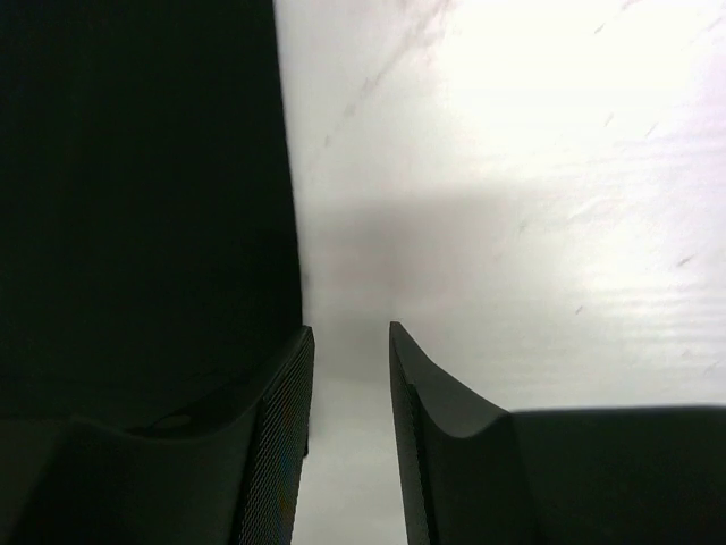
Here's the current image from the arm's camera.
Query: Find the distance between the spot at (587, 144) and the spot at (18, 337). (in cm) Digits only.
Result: 23.4
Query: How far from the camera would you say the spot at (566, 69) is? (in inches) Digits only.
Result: 4.9
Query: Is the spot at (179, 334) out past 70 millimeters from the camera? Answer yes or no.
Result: yes
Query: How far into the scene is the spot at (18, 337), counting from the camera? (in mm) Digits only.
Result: 192
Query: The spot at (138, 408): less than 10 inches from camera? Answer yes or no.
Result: yes
